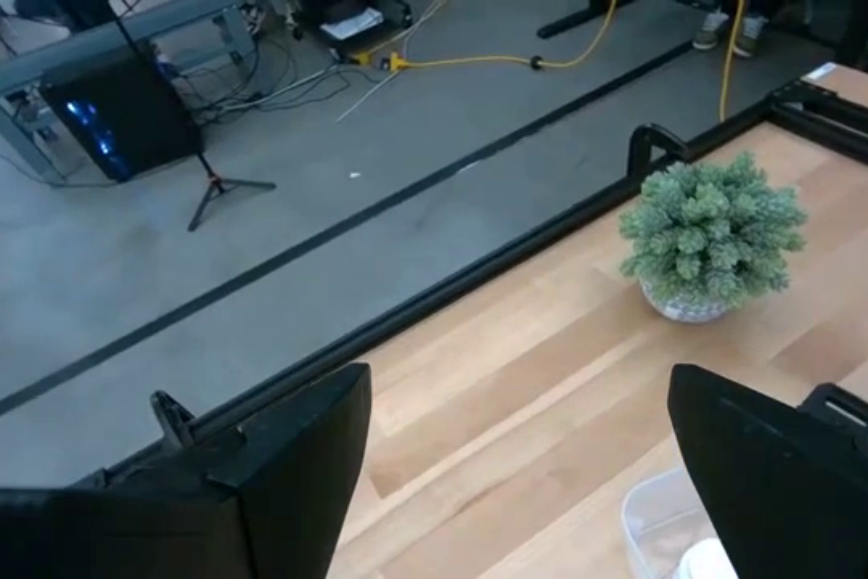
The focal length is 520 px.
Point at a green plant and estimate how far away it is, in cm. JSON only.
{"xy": [712, 224], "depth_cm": 41.7}
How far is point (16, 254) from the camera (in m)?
2.260
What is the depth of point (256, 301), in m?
1.841
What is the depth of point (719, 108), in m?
2.227
